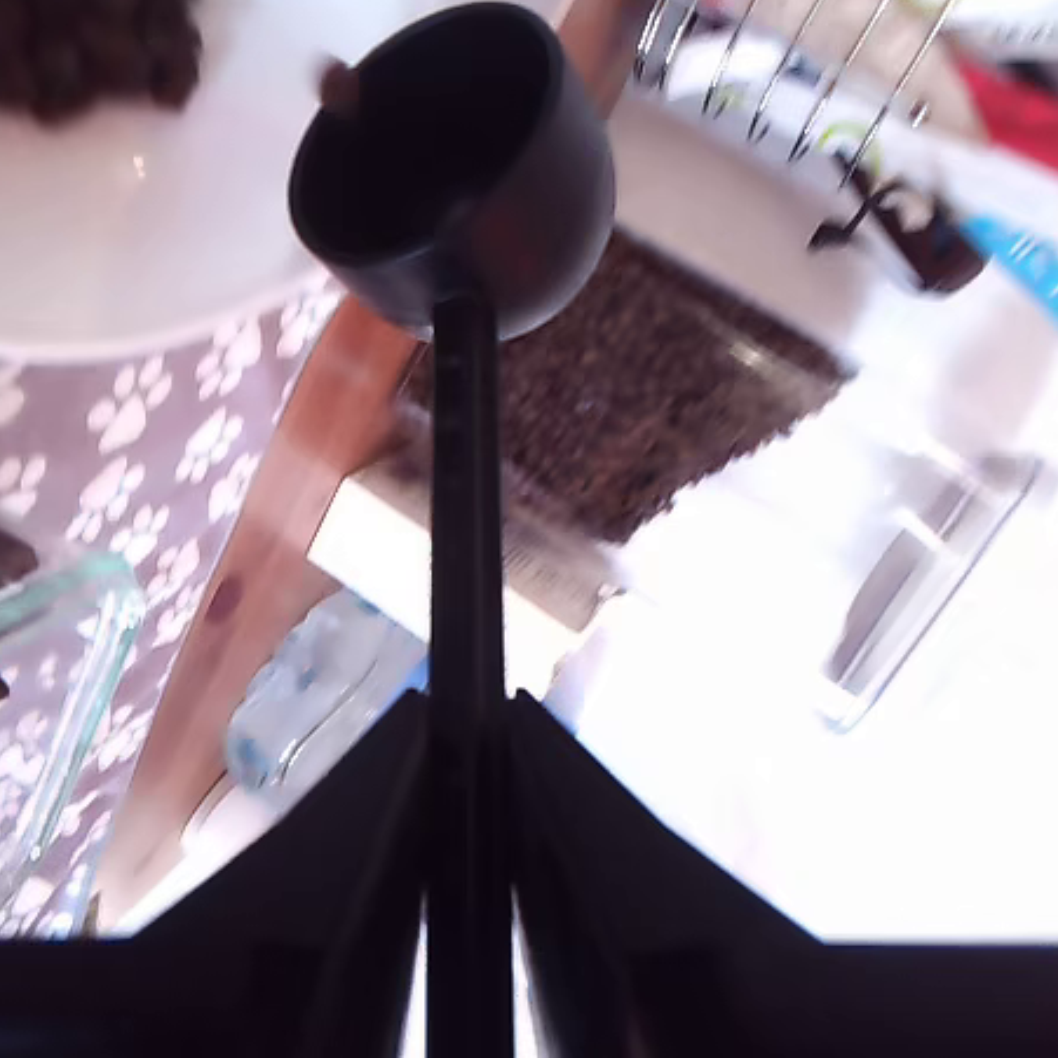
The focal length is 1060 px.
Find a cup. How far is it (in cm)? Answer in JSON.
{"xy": [456, 163], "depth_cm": 17.1}
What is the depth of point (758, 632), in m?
0.603
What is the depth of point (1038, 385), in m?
0.522
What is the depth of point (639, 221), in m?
0.587
